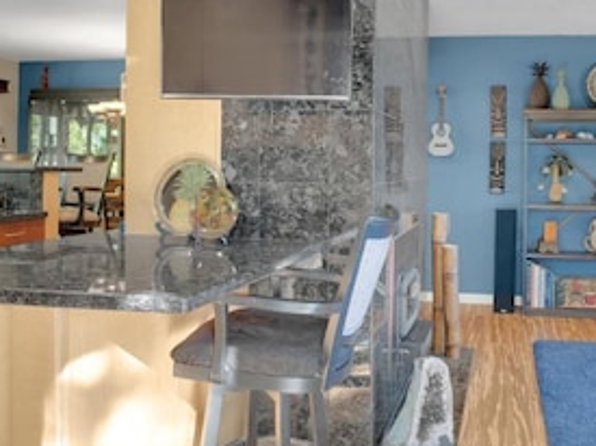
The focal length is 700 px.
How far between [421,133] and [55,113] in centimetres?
528

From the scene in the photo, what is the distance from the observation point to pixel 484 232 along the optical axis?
614 centimetres

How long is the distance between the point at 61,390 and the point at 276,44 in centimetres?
162

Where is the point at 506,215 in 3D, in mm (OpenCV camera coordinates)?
(1772, -70, 5823)

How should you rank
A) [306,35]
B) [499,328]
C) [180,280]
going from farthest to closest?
[499,328] > [306,35] > [180,280]

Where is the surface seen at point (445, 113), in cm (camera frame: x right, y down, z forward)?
(133, -98, 612)

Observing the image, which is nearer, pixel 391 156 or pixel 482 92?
pixel 391 156

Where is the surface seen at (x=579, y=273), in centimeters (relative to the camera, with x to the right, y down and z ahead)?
(247, 44, 597)

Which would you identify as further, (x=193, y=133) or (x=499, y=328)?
(x=499, y=328)

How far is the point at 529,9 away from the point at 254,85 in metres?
2.89

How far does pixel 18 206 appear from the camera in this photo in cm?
521

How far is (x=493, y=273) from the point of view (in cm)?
617

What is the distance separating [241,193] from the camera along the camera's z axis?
3109mm

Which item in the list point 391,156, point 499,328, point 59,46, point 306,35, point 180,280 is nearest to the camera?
point 180,280

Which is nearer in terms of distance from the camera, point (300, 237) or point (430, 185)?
point (300, 237)

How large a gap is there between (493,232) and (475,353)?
1.80m

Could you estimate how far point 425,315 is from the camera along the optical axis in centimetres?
559

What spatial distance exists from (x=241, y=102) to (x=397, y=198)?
1.01 metres

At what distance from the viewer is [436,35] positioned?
6039 mm

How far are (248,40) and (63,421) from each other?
5.48ft

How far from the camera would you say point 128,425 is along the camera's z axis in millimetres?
2107

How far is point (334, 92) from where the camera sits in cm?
284

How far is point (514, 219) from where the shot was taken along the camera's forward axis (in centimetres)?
586
